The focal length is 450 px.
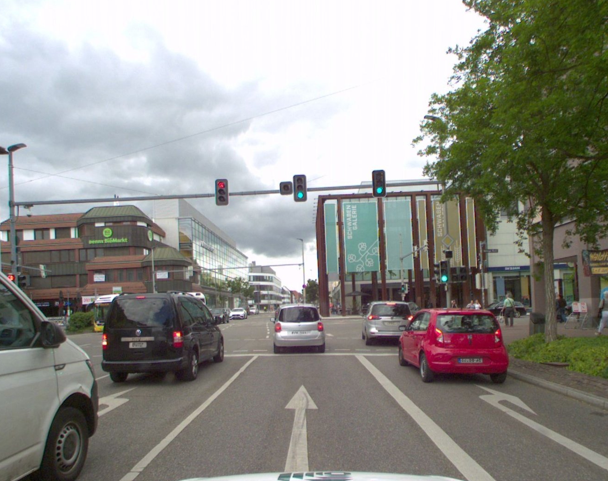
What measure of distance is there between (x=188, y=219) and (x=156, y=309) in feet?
224

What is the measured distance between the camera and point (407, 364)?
11019 millimetres

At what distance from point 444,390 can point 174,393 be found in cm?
479

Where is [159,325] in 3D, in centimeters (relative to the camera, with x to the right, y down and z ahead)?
(-348, 205, 1072)

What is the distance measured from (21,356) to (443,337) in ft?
23.3

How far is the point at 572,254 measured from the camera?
20.8m

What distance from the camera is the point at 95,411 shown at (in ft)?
13.7

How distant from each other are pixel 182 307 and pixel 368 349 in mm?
7933

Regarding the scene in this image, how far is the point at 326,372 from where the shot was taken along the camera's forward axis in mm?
9942

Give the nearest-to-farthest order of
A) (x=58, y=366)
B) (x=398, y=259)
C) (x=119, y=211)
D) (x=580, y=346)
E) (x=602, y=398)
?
(x=58, y=366)
(x=602, y=398)
(x=580, y=346)
(x=398, y=259)
(x=119, y=211)

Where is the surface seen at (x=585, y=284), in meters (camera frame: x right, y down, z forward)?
(12.46, 1.92, 19.56)

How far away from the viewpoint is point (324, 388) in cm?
781

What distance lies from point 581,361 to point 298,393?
5670 millimetres

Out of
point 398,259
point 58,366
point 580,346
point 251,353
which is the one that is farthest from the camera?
point 398,259

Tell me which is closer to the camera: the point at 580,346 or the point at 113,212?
the point at 580,346

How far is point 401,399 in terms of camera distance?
686cm

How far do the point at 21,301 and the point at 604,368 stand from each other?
335 inches

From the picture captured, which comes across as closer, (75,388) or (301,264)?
(75,388)

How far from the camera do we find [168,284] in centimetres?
5508

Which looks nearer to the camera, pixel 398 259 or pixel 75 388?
pixel 75 388

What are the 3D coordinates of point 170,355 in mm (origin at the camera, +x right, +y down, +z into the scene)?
(-2599, 2209, 8539)

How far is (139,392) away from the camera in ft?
25.5

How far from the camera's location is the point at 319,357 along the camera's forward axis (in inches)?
501
